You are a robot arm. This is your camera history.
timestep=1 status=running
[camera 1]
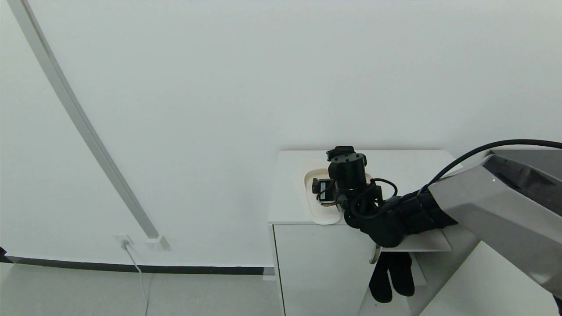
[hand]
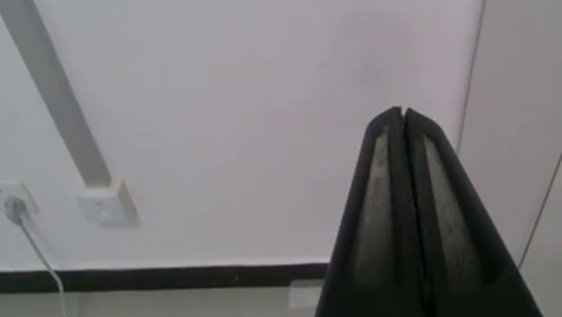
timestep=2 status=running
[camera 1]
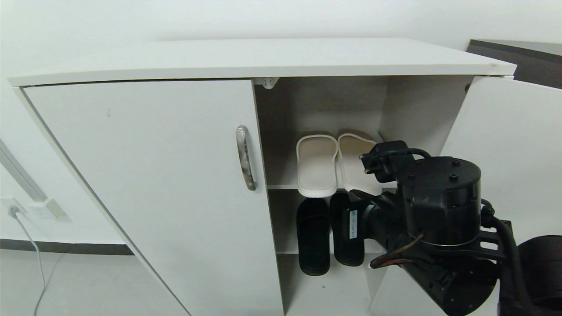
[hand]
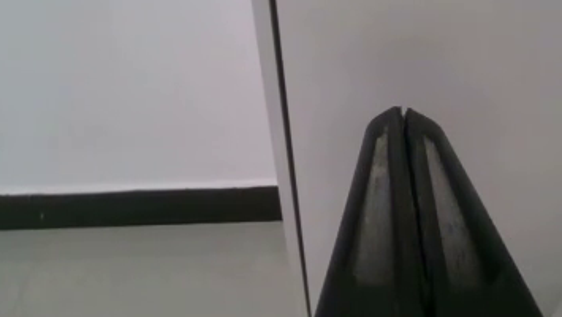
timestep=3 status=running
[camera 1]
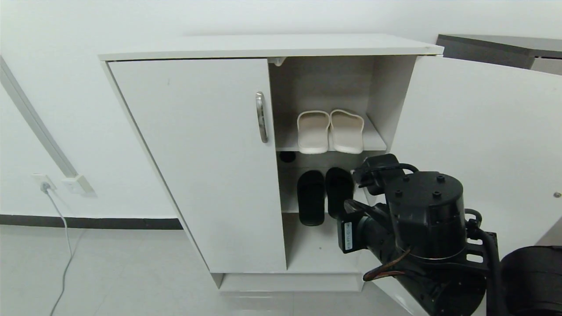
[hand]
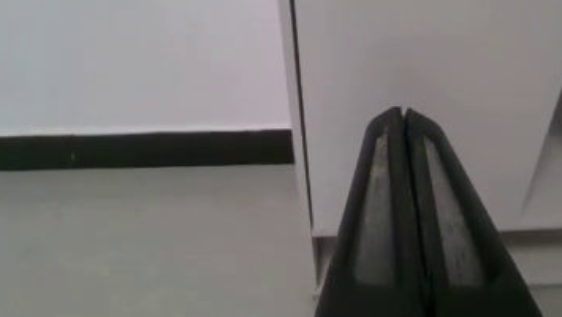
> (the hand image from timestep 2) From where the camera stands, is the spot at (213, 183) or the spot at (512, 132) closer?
The spot at (512, 132).
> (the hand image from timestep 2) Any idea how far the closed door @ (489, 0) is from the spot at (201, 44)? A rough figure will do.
43 cm.
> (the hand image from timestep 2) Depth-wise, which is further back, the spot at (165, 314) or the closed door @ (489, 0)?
The spot at (165, 314).
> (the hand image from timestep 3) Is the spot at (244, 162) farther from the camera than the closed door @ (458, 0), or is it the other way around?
The spot at (244, 162).
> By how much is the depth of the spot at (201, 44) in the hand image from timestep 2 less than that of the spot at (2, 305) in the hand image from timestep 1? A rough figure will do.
54 cm.
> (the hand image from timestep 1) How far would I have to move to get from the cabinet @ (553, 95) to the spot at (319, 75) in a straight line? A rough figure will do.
37 cm.
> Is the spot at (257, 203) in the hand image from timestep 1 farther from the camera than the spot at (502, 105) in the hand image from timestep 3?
Yes.
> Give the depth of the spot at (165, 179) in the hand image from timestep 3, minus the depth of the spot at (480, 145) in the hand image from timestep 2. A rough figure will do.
61 cm.
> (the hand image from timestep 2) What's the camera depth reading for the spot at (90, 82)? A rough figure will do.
70 cm.
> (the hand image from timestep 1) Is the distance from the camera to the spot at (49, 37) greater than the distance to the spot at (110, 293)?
No.
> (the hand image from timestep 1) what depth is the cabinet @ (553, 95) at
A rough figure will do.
45 cm.
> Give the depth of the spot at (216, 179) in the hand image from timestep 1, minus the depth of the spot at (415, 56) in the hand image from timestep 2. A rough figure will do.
63 cm.
